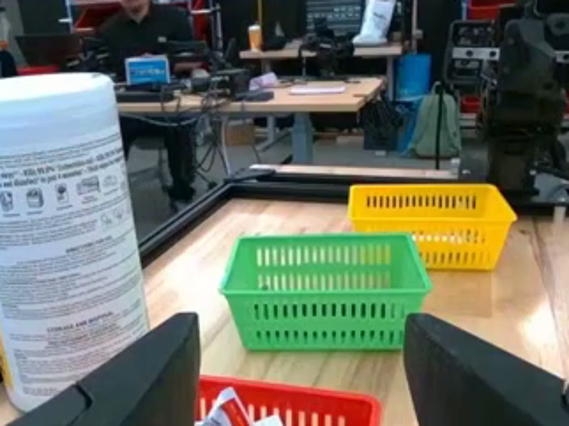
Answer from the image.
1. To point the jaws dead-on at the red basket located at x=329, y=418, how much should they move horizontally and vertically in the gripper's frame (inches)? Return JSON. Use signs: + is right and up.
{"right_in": 1, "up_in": -5}
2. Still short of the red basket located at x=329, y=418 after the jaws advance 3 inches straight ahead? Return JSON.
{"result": true}
